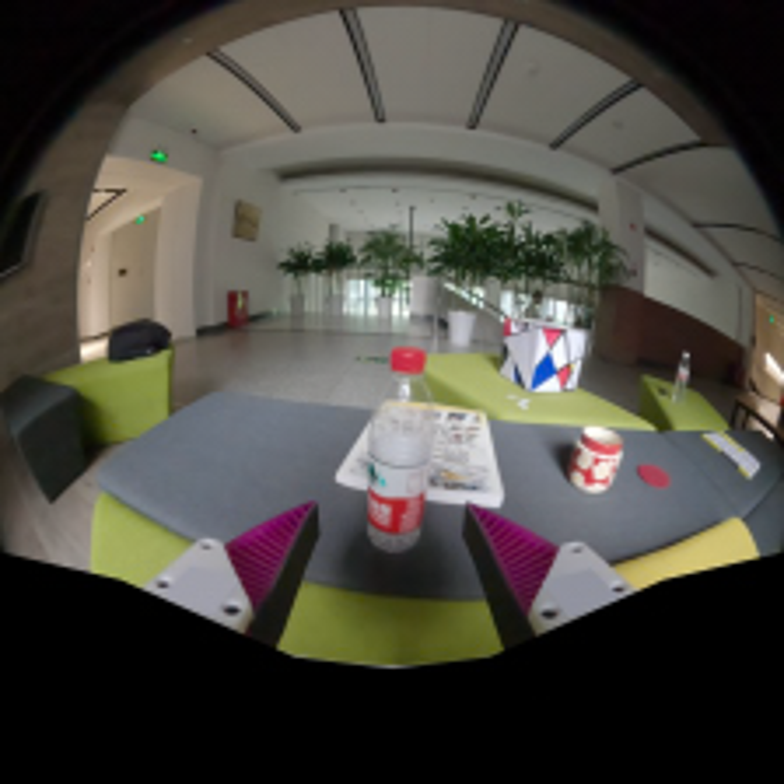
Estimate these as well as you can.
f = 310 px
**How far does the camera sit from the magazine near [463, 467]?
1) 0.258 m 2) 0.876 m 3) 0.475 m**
3

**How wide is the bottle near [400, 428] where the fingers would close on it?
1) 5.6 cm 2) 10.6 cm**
1

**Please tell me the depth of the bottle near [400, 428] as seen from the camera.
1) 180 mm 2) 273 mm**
2

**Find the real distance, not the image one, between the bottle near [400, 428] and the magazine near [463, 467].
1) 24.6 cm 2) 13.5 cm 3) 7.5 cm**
1

